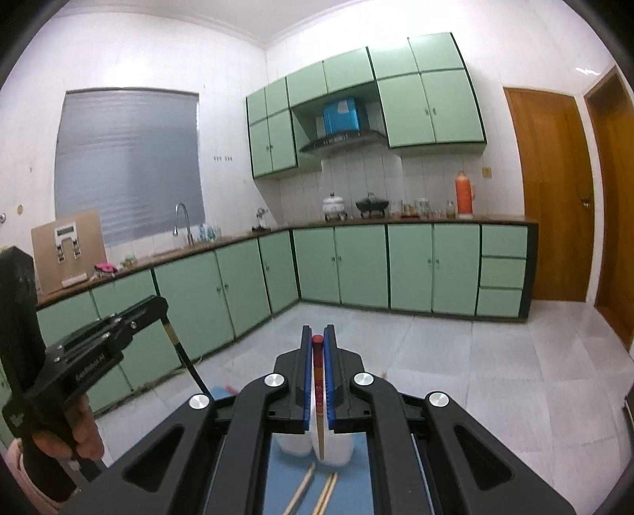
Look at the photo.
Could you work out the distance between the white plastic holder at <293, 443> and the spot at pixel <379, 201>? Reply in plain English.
The vector from the white plastic holder at <293, 443> to the spot at pixel <379, 201> has a length of 2.00 m.
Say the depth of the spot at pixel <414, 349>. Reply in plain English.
The distance between the lens and the spot at pixel <414, 349> is 1.45 m.
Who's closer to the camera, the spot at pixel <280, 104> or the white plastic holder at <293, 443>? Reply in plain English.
In this photo, of the spot at pixel <280, 104> and the white plastic holder at <293, 443>, the one closer to the camera is the white plastic holder at <293, 443>.
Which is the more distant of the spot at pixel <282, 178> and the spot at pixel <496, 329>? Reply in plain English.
Between the spot at pixel <282, 178> and the spot at pixel <496, 329>, the greater distance from the camera belongs to the spot at pixel <282, 178>.
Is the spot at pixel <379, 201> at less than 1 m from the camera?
nope
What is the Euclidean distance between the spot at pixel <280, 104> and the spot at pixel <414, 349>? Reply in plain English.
The distance of the spot at pixel <280, 104> from the spot at pixel <414, 349> is about 2.55 m.
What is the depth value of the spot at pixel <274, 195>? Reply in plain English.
The range from the camera to the spot at pixel <274, 195> is 2.88 m.
